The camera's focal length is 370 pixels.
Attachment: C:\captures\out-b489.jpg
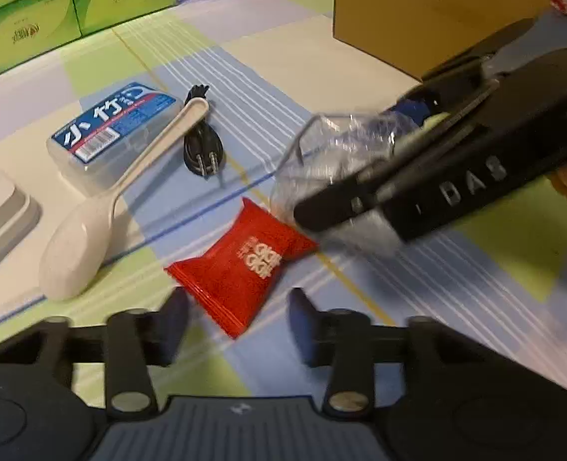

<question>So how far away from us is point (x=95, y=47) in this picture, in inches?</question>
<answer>13.2</answer>
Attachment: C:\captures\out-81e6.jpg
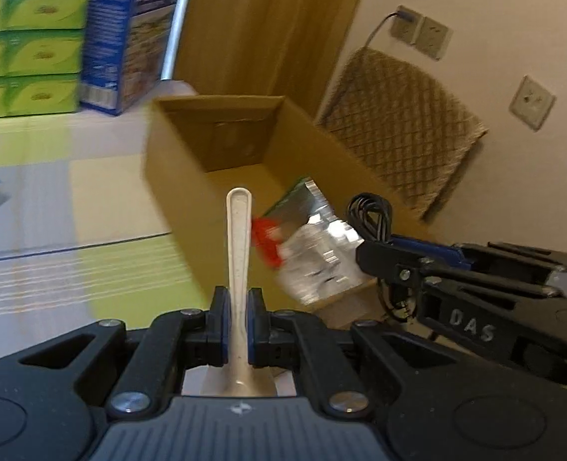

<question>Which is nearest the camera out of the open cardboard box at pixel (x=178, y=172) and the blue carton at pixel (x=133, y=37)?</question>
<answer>open cardboard box</answer>
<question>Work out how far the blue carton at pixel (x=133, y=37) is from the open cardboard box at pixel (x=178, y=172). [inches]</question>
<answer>12.7</answer>
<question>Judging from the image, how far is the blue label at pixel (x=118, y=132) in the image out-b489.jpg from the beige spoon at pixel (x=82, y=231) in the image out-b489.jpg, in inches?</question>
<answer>2.6</answer>
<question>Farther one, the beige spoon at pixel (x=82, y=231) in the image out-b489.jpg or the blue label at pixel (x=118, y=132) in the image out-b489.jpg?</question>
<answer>blue label</answer>
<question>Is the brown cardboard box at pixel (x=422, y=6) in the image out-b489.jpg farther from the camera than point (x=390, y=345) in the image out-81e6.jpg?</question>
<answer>yes</answer>
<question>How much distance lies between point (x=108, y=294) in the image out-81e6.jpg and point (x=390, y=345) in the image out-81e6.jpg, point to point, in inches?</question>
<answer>13.4</answer>
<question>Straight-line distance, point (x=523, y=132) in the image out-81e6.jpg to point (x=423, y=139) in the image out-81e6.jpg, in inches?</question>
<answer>9.4</answer>
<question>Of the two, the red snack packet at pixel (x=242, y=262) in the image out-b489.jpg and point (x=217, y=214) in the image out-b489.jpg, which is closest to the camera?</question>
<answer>red snack packet at pixel (x=242, y=262) in the image out-b489.jpg</answer>
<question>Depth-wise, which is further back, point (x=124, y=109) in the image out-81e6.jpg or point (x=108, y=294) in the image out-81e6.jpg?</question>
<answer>point (x=124, y=109) in the image out-81e6.jpg</answer>
